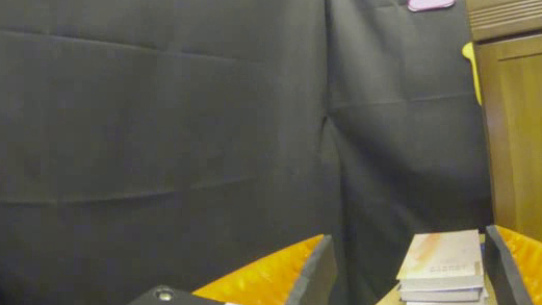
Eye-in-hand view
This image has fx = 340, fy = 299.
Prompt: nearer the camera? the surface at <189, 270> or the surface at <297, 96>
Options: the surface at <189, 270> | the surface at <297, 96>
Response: the surface at <189, 270>

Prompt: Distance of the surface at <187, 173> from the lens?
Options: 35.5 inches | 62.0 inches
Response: 35.5 inches

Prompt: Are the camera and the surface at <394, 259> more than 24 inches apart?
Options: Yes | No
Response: Yes

